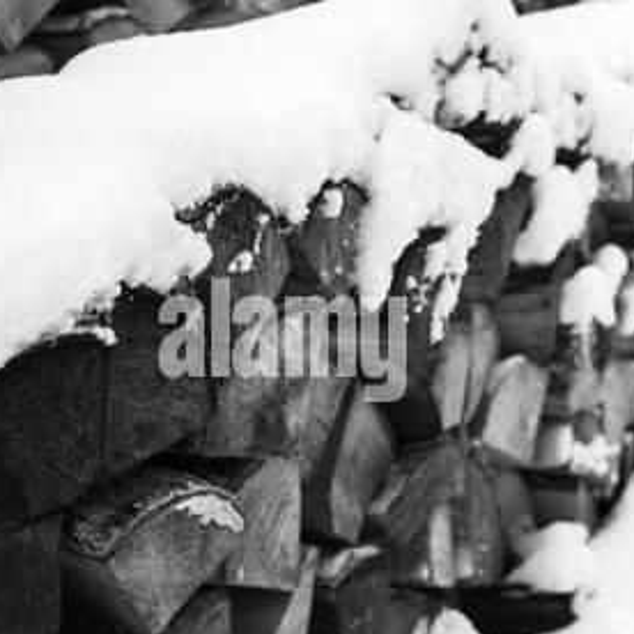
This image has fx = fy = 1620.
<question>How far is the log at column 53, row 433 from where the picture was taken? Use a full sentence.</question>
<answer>In this image, the depth of the log at column 53, row 433 is roughly 97.7 cm.</answer>
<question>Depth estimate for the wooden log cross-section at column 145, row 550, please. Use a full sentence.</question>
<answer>The estimated depth of the wooden log cross-section at column 145, row 550 from the camera is 107.2 cm.</answer>
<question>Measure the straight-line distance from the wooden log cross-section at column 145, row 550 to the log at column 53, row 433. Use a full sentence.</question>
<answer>The wooden log cross-section at column 145, row 550 and the log at column 53, row 433 sit about 13.4 cm from each other.</answer>
